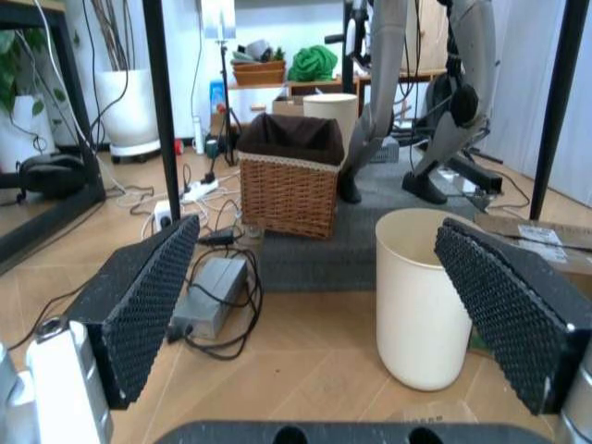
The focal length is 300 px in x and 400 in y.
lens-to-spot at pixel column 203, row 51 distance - 2417 millimeters
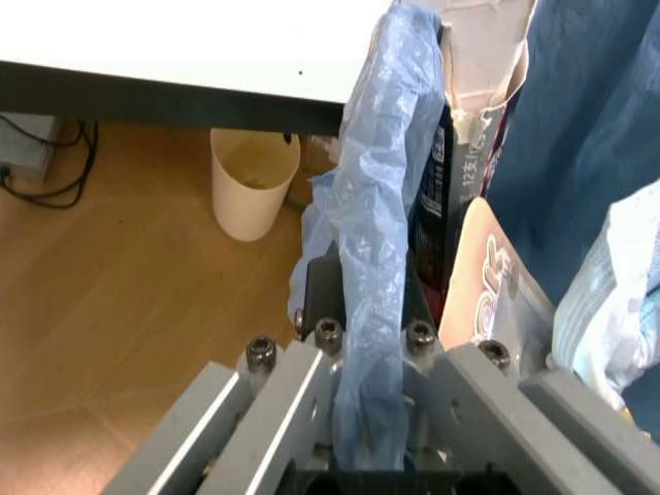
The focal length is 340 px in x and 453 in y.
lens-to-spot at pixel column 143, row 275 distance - 854 millimeters
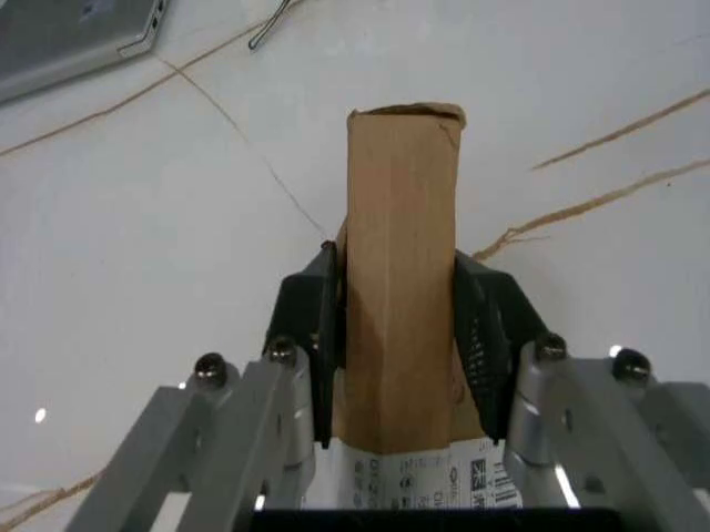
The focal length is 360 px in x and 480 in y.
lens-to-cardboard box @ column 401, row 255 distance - 124 millimeters
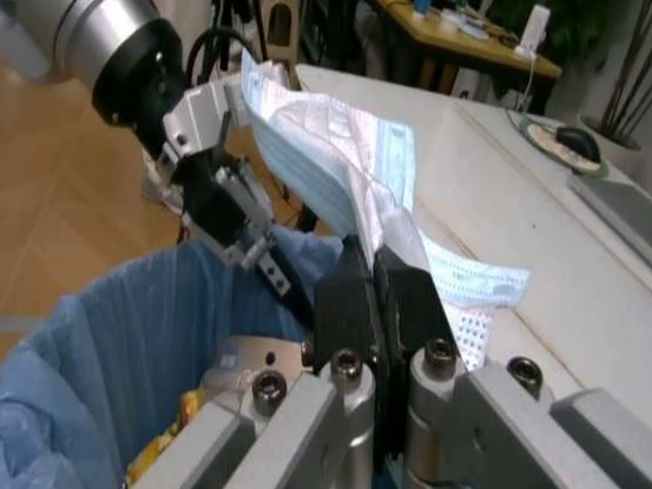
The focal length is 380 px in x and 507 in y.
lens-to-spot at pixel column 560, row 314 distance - 483 millimeters
